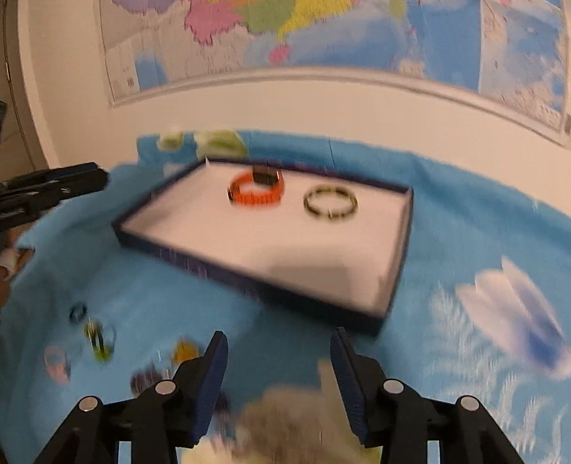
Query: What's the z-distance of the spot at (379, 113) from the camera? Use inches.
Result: 12.9 in
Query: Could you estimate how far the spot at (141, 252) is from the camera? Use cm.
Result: 26.0 cm
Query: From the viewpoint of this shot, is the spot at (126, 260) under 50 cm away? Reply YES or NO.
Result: YES
